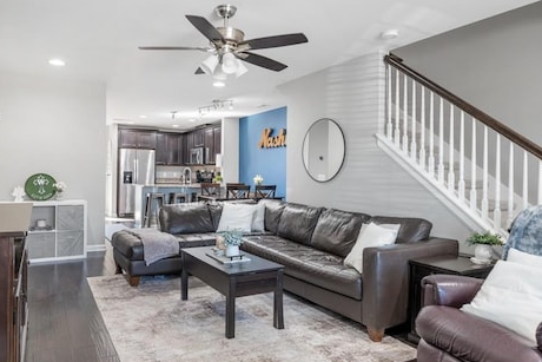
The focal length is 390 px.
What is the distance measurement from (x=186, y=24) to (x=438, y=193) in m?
2.82

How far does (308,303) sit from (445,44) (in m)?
3.41

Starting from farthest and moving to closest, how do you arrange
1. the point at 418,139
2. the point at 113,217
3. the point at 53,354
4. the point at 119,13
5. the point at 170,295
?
1. the point at 113,217
2. the point at 418,139
3. the point at 170,295
4. the point at 119,13
5. the point at 53,354

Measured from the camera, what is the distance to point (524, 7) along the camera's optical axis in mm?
4084

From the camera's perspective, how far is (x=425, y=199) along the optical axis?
4.02 meters

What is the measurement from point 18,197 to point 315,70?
4315mm

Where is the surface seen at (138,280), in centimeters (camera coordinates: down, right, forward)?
(108, -145, 413)

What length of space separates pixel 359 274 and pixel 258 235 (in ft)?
6.60

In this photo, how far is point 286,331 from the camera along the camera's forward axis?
310cm

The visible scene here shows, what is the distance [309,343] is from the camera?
9.56 feet

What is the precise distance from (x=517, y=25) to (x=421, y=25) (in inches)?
48.4

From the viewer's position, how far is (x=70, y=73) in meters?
4.93

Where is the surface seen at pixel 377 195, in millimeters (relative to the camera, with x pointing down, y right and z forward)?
(157, 1169, 4494)

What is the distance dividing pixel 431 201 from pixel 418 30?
162 centimetres

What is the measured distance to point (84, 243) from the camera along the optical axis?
520 centimetres

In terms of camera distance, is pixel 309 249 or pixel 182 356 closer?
pixel 182 356

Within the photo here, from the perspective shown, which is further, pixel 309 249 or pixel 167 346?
pixel 309 249

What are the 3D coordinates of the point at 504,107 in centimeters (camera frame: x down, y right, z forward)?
(-76, 239, 430)

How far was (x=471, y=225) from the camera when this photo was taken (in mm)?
3628

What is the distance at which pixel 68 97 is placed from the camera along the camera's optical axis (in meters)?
5.37

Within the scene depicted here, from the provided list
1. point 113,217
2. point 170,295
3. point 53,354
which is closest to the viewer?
point 53,354

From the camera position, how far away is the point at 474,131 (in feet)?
12.2

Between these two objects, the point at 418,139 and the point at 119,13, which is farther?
the point at 418,139
